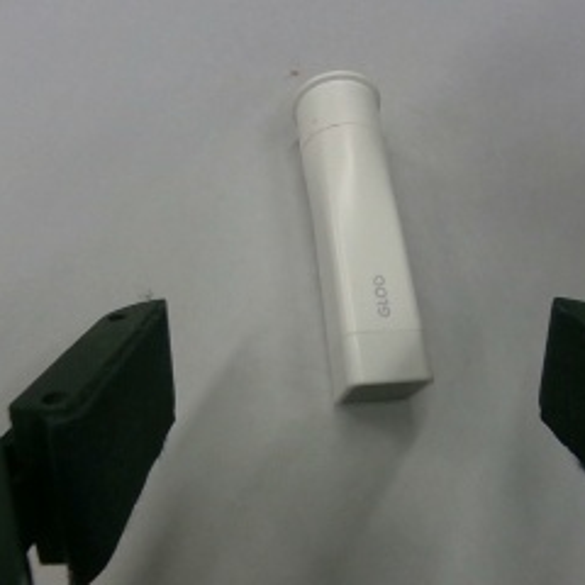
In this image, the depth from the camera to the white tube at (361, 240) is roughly 0.129 m.
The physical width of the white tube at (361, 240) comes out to 0.022 m.
